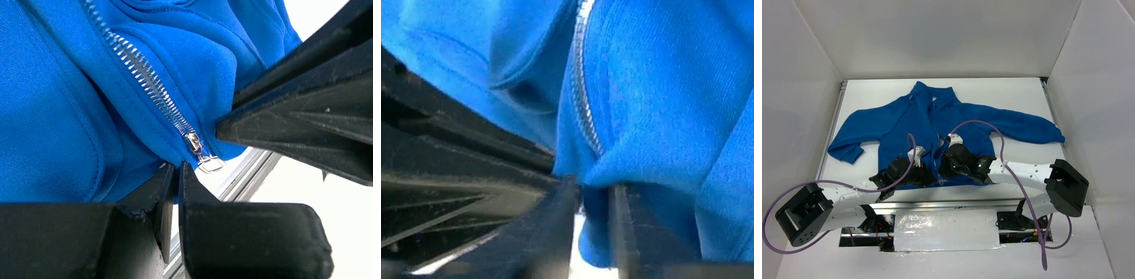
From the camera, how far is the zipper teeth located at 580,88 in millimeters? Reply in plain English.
The depth of the zipper teeth located at 580,88 is 153 millimeters.

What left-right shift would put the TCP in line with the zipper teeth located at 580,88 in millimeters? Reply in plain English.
Laterally, the zipper teeth located at 580,88 lies away from the gripper tips by 5 millimeters left.

